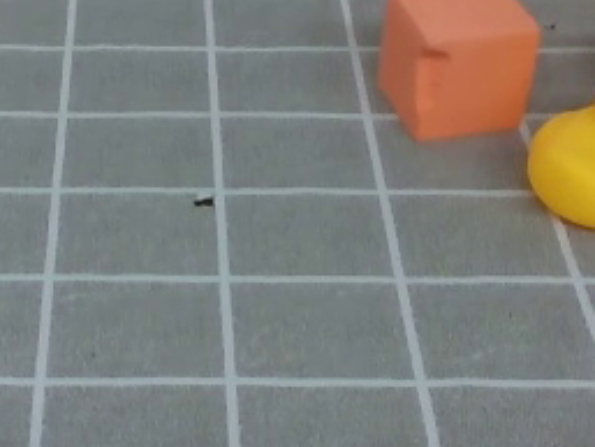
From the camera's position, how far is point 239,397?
0.371m

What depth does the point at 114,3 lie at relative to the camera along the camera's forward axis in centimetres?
53.2

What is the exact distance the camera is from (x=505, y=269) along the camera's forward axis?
1.381ft

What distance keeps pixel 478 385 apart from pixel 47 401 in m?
0.115

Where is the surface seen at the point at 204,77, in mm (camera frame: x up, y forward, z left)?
(52, 495, 33)

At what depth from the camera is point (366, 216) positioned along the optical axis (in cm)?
43.7

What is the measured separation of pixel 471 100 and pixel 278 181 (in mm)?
69

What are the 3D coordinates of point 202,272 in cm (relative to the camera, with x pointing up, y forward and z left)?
(-1.4, 41.1, 2.8)

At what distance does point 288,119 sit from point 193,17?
0.243 ft

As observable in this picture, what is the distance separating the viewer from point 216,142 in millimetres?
463

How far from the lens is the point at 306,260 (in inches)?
16.45

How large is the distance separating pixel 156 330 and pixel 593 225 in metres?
0.138

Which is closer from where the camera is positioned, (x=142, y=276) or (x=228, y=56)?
(x=142, y=276)

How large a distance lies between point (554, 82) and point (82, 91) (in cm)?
16.4

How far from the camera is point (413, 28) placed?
1.498 feet

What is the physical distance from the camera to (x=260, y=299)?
0.403 metres

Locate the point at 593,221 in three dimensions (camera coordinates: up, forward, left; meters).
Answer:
(0.001, 0.431, -0.088)

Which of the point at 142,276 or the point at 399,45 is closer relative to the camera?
the point at 142,276

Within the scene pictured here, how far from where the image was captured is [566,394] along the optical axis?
382mm

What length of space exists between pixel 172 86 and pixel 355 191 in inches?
3.27
